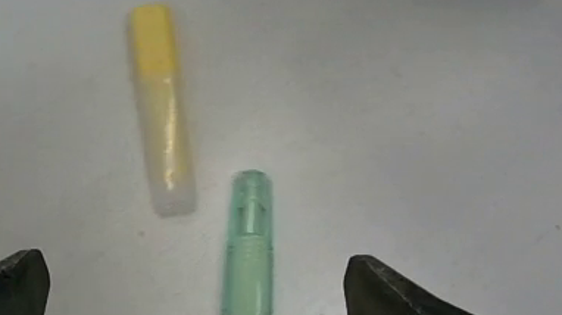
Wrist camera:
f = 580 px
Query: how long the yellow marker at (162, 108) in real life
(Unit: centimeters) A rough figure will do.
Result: 12cm
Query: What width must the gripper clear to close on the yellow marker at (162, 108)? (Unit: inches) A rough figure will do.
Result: 1in
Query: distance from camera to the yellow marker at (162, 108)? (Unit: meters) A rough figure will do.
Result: 0.32m
